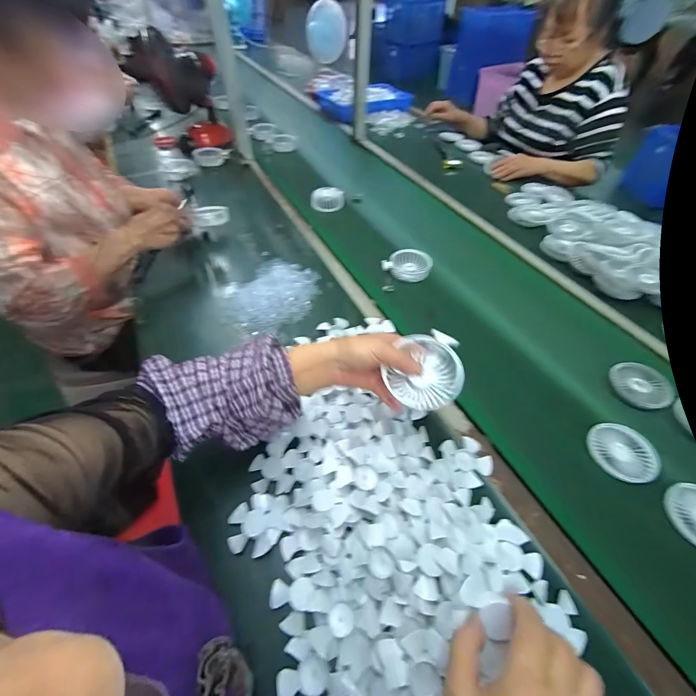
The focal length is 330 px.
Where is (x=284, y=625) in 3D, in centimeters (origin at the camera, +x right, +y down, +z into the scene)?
(-7.0, 31.0, 37.2)

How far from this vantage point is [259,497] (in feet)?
1.468

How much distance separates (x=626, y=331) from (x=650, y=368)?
0.094 metres

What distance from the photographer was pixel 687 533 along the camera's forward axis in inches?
17.13

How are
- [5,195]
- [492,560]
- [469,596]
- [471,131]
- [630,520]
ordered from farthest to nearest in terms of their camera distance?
[471,131] > [5,195] > [630,520] > [492,560] > [469,596]

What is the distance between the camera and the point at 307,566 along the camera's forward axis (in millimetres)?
396

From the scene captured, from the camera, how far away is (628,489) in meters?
0.470

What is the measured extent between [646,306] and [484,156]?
2.732ft

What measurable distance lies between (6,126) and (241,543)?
2.492 feet

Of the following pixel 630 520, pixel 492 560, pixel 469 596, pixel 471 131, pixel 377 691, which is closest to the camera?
pixel 469 596

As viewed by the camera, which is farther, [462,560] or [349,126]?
[349,126]

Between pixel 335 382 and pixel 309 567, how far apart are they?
0.723 feet

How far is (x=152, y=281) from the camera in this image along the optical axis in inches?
29.89

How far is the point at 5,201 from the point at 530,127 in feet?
5.012

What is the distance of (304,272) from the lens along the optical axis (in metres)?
0.741

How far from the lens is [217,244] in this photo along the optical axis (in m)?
0.867

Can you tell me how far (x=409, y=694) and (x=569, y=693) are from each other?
163 millimetres

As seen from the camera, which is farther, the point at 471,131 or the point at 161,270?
the point at 471,131

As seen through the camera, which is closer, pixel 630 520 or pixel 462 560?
pixel 462 560

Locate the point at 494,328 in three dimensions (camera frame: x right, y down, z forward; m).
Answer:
(0.302, -0.041, 0.682)

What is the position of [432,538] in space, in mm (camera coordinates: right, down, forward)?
(94, 213, 372)

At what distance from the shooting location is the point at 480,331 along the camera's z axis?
0.690 meters

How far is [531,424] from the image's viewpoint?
549mm
